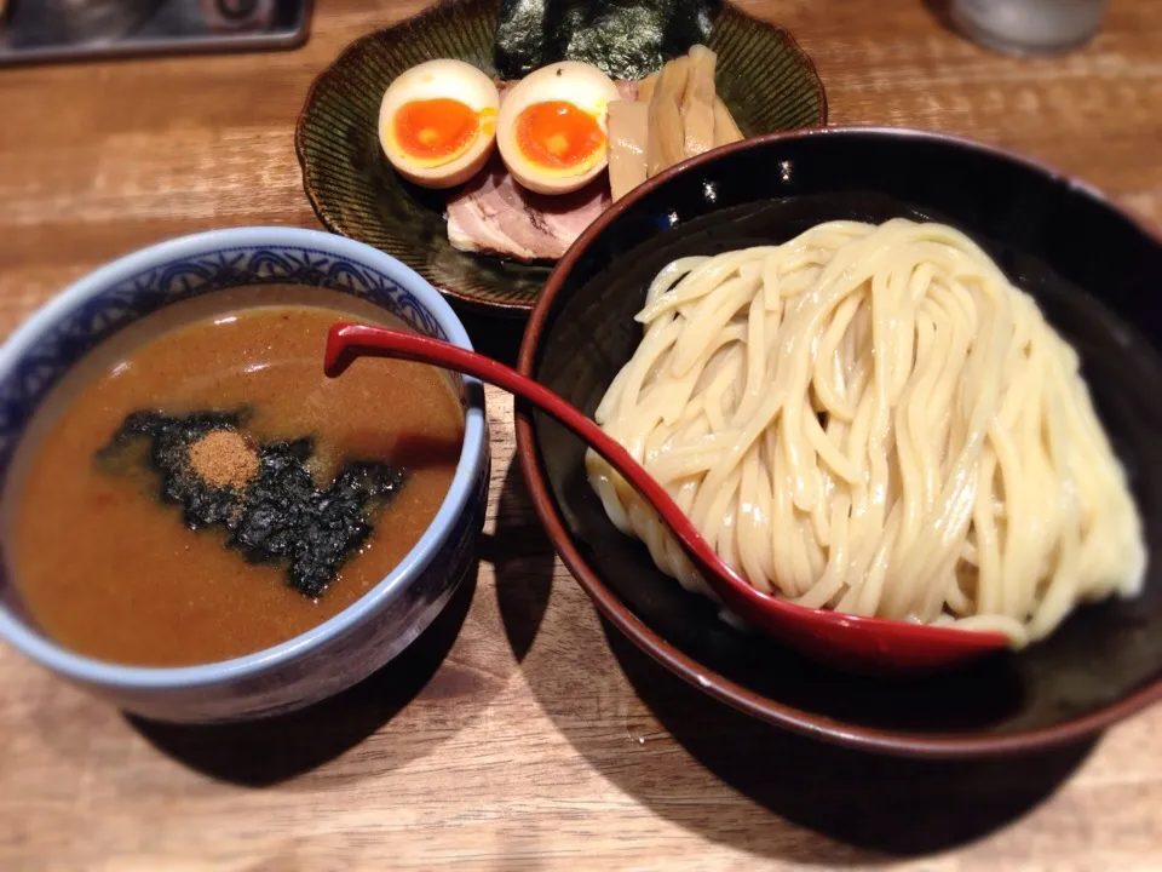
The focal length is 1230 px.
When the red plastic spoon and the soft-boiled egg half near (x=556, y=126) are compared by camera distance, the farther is the soft-boiled egg half.
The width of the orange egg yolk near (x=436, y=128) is 0.03m.
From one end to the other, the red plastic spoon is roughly 0.16m.
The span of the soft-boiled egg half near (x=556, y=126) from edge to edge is 0.04m.
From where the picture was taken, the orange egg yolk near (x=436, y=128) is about 0.42m away.
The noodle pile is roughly 0.13m across.
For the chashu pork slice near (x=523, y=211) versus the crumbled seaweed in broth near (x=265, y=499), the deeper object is the chashu pork slice.
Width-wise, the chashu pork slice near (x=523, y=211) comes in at 0.06m.
